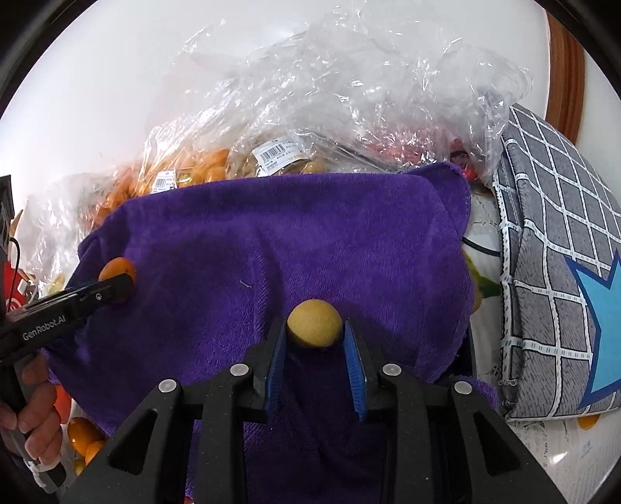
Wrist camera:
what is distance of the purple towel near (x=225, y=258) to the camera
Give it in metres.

0.175 metres.

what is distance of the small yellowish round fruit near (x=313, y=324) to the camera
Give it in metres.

0.109 metres.

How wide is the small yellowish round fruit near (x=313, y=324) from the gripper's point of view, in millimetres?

27 millimetres.

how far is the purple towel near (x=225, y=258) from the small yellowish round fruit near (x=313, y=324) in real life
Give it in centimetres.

10.0 centimetres.

